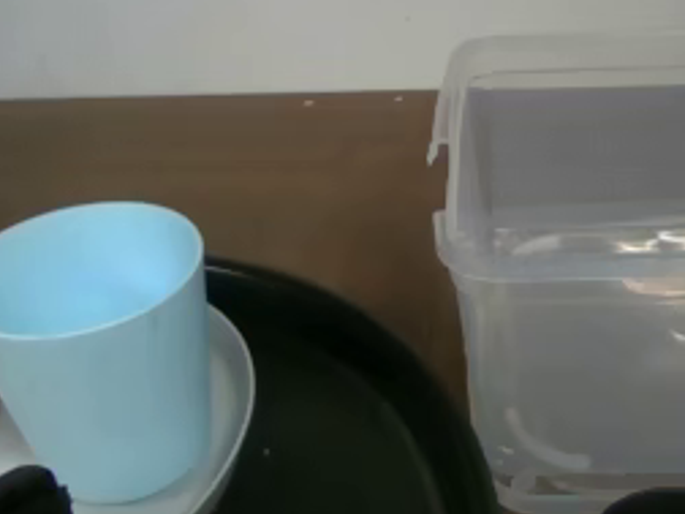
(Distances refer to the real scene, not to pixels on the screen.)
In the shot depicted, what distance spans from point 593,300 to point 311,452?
5.37 inches

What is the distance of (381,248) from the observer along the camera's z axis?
46.4 cm

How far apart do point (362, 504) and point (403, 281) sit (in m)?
0.141

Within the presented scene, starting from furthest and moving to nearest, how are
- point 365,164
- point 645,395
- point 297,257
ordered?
point 365,164
point 297,257
point 645,395

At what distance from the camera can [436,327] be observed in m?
0.404

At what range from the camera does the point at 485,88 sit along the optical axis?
1.305ft

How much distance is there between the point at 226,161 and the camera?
56.7 cm

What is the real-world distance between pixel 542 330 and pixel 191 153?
1.195 feet

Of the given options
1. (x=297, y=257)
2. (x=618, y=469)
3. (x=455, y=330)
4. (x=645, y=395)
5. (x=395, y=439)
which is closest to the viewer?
(x=645, y=395)

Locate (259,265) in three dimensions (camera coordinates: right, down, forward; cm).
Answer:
(-4.0, 0.4, 46.6)

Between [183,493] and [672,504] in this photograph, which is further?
[183,493]

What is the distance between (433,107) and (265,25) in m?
0.133

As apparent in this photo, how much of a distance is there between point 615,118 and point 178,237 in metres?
0.213

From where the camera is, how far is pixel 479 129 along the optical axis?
0.413 m

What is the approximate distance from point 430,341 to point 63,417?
0.521 feet

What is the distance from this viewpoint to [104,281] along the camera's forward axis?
1.114 ft

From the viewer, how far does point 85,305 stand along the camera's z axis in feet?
1.119

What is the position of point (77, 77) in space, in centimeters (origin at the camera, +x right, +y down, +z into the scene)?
(-19.0, -13.2, 67.3)

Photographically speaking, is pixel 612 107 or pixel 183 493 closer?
pixel 183 493

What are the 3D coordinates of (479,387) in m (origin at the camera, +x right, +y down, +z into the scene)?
(0.046, 0.043, 0.291)

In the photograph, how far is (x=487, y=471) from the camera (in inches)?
11.64

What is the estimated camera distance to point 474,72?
38.7 cm

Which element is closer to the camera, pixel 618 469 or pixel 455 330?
pixel 618 469
